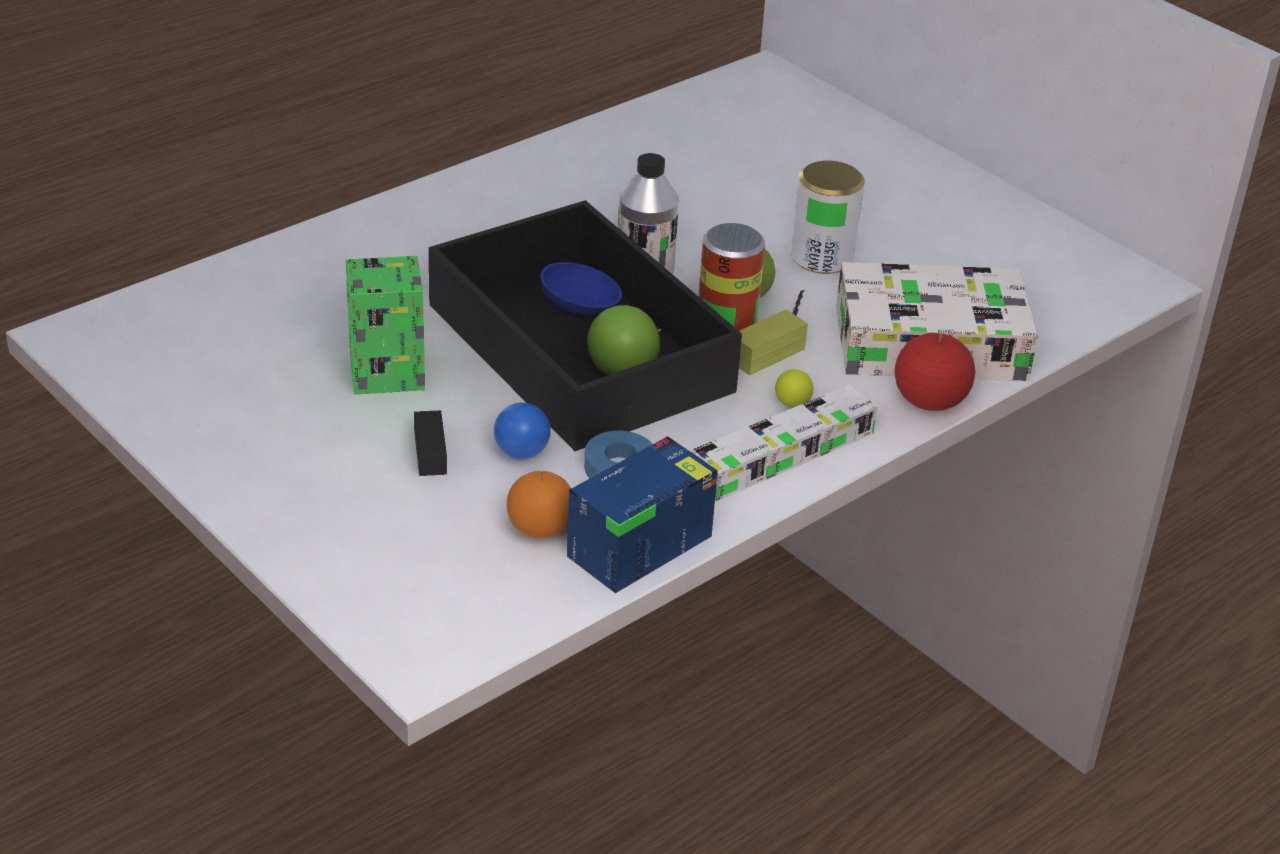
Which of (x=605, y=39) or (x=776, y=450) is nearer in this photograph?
(x=776, y=450)

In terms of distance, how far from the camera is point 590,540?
6.155ft

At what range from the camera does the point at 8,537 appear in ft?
10.170

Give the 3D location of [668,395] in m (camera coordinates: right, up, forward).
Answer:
(0.029, 0.032, 2.080)

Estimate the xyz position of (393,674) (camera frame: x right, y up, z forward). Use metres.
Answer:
(-0.215, -0.216, 1.785)

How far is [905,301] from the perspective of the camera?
218.2 cm

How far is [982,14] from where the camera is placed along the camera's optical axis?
244.0 cm

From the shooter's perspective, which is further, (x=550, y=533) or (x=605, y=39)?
(x=605, y=39)

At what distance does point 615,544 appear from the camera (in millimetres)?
1847

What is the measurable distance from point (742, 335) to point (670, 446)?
0.276 metres

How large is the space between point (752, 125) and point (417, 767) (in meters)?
0.970

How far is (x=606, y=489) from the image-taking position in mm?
1870

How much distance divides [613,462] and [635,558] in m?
0.157

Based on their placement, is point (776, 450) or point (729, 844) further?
point (729, 844)

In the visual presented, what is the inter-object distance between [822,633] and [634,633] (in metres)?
0.278

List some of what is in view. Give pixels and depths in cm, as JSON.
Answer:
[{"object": "box", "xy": [788, 439], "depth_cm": 201.9}]

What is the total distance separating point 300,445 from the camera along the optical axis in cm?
203.3

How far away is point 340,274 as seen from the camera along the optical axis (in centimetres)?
227.9
